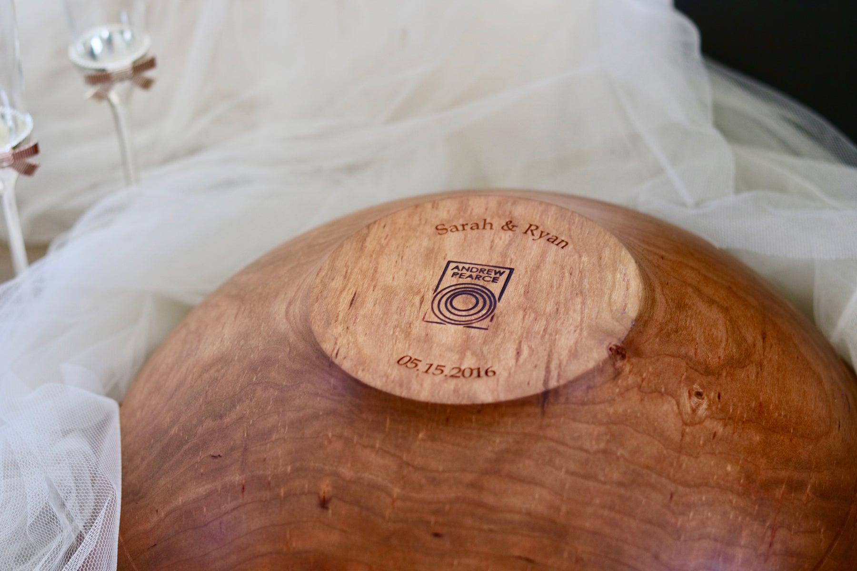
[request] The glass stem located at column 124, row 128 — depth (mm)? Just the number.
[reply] 842
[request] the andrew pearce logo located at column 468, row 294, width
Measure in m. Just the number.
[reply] 0.034
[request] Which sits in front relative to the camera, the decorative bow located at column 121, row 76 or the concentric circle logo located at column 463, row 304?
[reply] concentric circle logo
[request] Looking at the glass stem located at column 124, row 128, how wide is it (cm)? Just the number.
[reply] 0.9
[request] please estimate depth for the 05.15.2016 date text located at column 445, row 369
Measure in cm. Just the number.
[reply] 55.1
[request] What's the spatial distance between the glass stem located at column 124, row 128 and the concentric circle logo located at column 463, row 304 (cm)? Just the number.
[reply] 35.0
